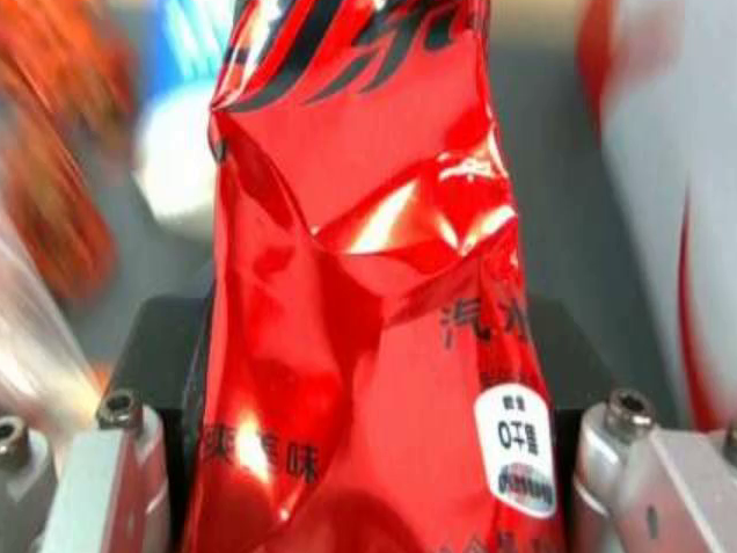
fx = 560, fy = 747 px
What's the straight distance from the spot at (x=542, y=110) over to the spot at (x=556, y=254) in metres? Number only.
0.078
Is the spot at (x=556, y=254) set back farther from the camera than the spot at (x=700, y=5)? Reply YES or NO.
YES.
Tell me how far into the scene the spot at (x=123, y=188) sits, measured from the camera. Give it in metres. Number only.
0.257
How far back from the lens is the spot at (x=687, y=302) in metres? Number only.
0.208
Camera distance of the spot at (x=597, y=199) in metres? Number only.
0.276
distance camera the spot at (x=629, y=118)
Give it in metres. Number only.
0.254
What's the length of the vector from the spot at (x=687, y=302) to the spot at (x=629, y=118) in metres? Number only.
0.073
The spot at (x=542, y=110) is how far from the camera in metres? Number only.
0.308
